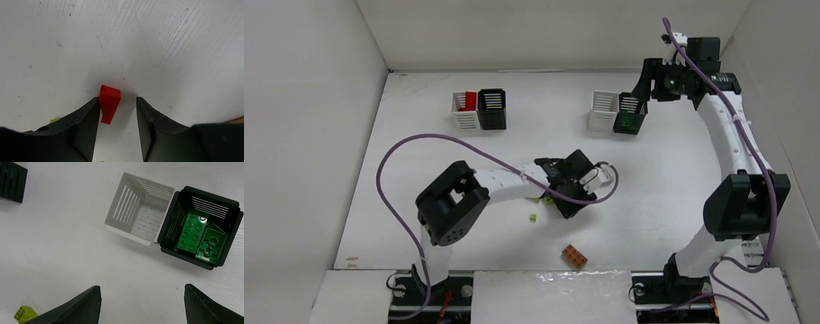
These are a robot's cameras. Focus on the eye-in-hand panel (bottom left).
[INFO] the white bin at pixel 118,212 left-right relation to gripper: left
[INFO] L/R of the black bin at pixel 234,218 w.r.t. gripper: right
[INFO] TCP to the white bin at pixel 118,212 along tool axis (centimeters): 17.4
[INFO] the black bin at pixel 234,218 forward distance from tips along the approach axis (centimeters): 12.5
